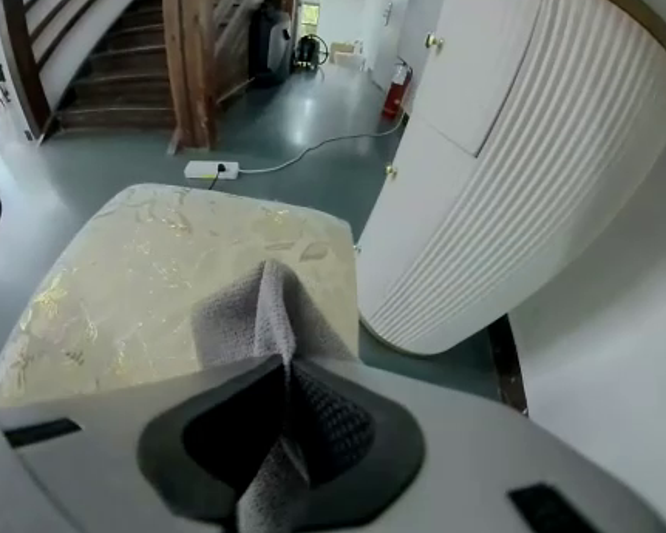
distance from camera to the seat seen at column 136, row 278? Around 12.3cm
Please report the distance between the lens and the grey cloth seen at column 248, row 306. Around 12.7cm
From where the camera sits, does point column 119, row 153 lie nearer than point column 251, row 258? No
